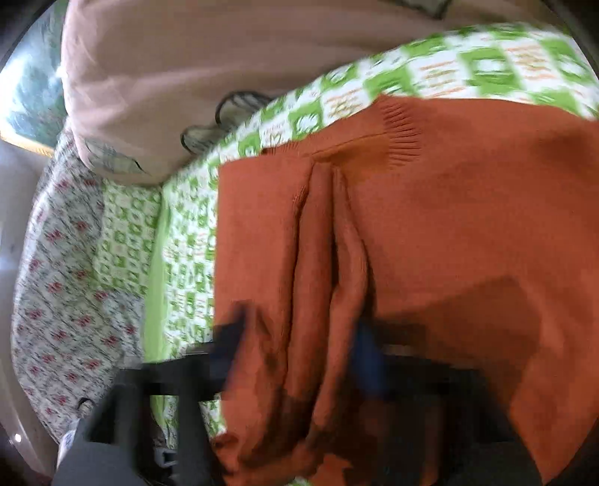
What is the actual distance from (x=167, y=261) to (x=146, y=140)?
0.219 meters

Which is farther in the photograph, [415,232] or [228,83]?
[228,83]

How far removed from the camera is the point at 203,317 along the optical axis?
0.248 m

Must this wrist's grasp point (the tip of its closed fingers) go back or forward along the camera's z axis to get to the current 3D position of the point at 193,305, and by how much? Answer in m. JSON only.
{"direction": "forward", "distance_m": 0.144}

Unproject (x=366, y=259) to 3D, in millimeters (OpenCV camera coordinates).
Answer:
(33, 6, 105)

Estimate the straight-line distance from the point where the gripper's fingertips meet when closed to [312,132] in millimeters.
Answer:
113

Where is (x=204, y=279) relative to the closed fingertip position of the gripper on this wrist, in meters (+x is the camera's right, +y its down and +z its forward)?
(-0.111, 0.003, 0.124)

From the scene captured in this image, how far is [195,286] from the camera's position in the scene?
27.0cm

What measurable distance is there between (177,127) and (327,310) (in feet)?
0.928

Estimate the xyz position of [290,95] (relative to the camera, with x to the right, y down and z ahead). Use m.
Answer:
(-0.006, -0.127, 0.163)

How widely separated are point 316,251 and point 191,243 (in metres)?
0.241

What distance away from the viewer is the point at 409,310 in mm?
92

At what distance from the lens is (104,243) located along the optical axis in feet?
1.436

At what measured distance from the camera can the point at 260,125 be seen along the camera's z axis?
187mm

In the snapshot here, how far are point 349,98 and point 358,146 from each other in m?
0.046

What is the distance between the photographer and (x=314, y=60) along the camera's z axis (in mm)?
137

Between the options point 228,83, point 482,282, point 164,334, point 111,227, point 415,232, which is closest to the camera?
point 482,282

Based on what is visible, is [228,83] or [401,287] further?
[228,83]

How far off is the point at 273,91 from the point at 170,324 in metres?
0.388

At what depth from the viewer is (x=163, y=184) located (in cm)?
44.3

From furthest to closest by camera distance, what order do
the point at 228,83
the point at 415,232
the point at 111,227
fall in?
the point at 111,227 > the point at 228,83 > the point at 415,232

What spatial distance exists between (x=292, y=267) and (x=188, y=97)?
216 mm

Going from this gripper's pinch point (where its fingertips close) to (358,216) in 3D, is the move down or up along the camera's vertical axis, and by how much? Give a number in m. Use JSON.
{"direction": "up", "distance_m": 0.051}

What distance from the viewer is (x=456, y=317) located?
0.076 metres

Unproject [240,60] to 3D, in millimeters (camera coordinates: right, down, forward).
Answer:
(-48, -157, 142)

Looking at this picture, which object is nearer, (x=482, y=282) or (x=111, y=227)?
(x=482, y=282)

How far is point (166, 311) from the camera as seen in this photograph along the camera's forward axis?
367 mm
